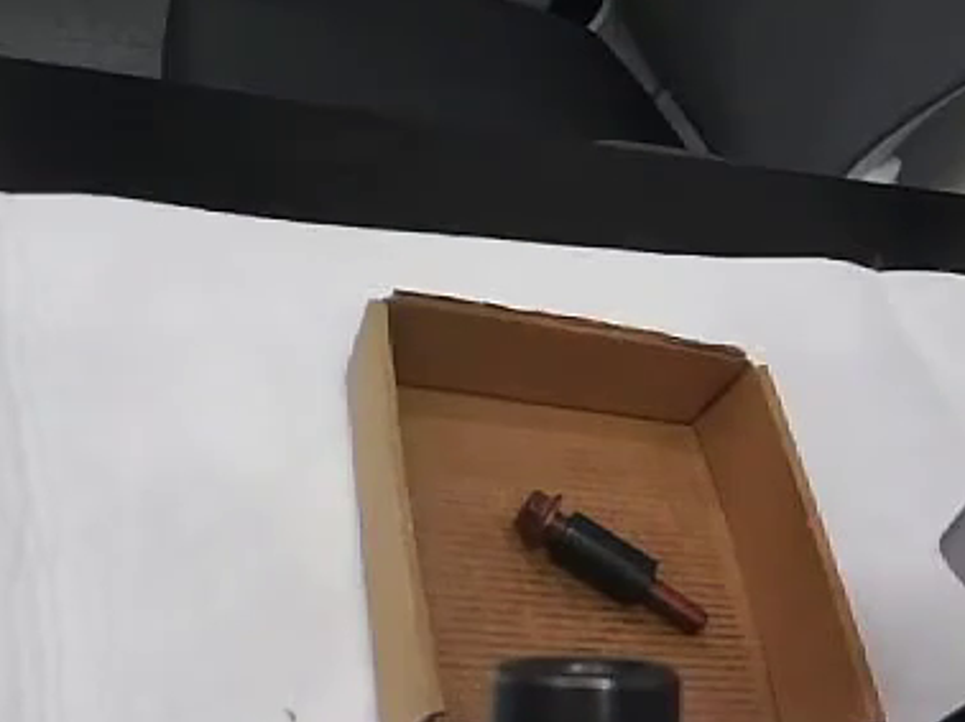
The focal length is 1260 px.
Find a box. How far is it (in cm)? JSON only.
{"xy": [386, 552], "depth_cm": 37.5}
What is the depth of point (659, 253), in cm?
56.7
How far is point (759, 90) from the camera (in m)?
1.047
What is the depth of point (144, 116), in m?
0.481
